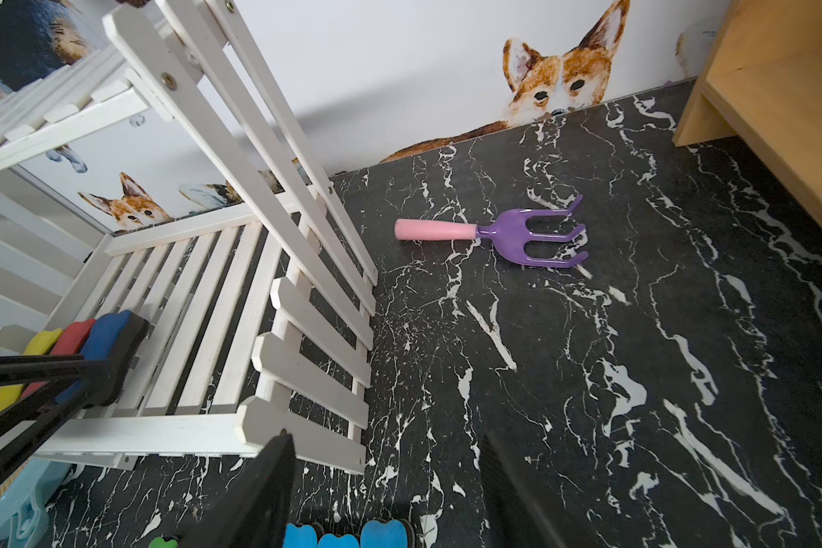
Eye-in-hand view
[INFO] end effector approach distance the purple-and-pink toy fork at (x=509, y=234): 0.27 m
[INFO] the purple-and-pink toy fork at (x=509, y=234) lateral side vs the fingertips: Right
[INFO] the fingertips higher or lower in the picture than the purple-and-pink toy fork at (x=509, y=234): Lower
